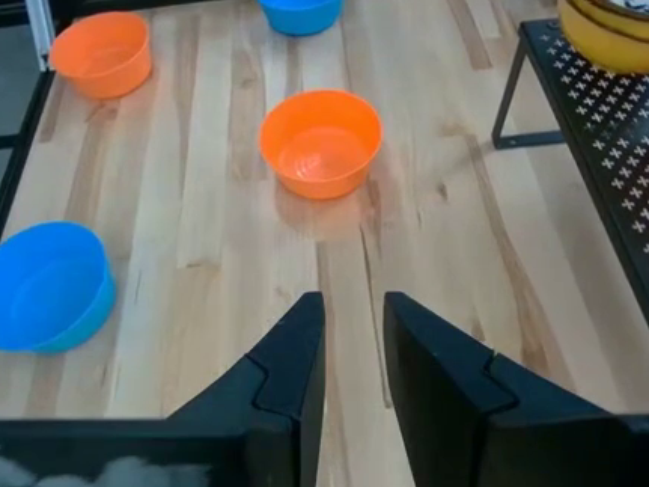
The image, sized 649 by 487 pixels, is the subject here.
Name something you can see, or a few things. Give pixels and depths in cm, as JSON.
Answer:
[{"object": "loose bowls", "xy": [321, 148], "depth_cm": 51.0}]

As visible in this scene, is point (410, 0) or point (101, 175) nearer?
point (101, 175)

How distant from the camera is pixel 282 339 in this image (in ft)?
0.262

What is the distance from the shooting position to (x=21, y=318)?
43.2 centimetres

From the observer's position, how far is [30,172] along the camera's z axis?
52.8 centimetres

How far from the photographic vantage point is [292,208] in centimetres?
47.9

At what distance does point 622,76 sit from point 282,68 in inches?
14.43

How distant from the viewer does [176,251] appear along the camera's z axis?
0.463 meters

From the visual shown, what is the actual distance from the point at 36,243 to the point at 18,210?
0.302ft

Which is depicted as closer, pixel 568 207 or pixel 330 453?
pixel 330 453

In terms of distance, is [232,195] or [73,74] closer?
[232,195]

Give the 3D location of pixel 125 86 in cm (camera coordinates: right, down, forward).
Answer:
(-23.5, -18.5, 57.2)

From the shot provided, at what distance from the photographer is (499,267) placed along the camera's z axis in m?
0.430

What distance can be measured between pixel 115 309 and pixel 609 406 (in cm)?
40.9

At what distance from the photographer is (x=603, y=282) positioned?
41.6 centimetres

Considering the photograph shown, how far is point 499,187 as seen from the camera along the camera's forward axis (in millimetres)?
473

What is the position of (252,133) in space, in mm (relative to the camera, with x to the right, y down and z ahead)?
(-79, -120, 534)

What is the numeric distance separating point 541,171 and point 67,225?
447 millimetres
